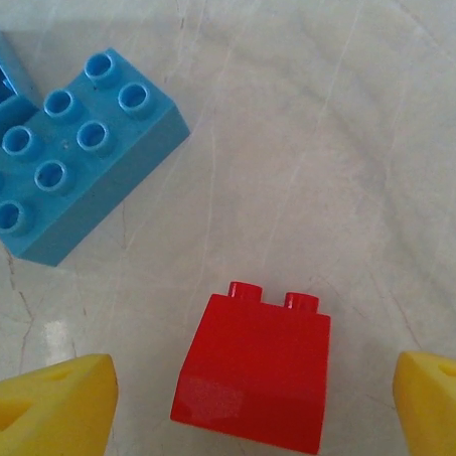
the lone red brick at (253, 375) distance (gripper tips)	0.3 inches
